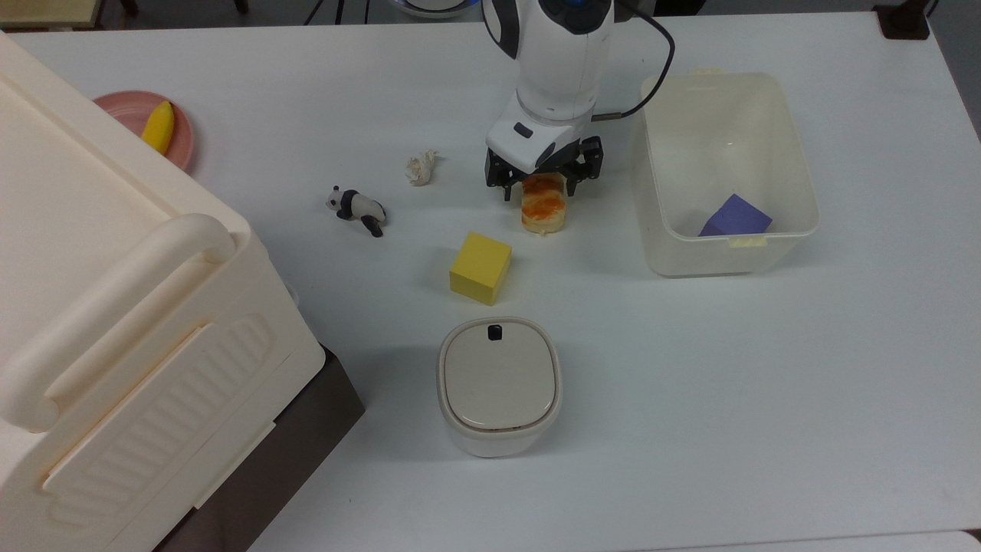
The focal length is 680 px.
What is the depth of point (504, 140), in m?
0.73
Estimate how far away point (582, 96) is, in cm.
69.3
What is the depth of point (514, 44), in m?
0.69
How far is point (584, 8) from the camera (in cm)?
61.1
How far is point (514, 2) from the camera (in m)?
0.66
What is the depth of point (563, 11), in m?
0.61
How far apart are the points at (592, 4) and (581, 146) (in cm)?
24.8
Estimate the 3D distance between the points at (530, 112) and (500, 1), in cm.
11.4
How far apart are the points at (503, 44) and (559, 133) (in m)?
0.11
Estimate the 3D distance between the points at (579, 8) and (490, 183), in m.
0.30
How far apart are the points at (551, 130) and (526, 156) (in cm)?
3.8
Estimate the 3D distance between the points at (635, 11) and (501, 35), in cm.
15.1
